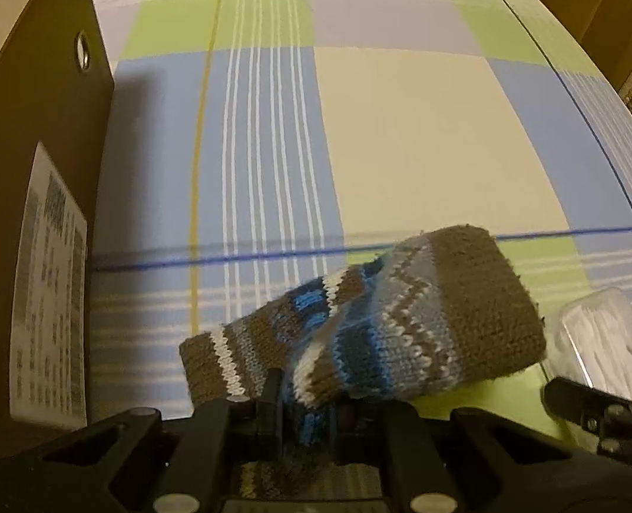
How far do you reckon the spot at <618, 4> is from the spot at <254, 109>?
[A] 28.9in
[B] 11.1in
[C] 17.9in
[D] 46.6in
A
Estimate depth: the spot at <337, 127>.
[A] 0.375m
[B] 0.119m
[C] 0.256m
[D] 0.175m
C
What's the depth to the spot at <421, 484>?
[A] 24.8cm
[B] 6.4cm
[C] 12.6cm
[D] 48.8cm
B
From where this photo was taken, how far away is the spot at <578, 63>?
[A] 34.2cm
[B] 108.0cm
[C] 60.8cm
A
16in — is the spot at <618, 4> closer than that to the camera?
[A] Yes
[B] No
B
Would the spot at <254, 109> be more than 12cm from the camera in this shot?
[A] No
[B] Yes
B
